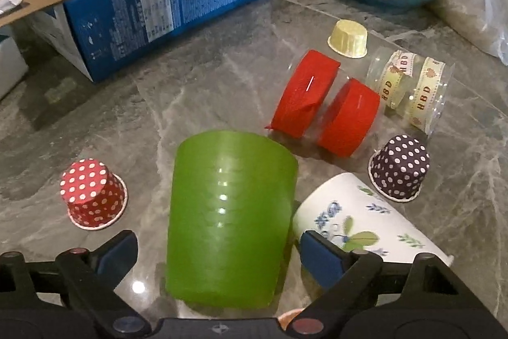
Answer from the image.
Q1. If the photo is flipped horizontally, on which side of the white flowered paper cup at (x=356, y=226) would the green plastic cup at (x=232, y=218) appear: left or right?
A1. right

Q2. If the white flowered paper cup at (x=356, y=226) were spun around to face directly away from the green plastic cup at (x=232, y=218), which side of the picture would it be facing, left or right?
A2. right

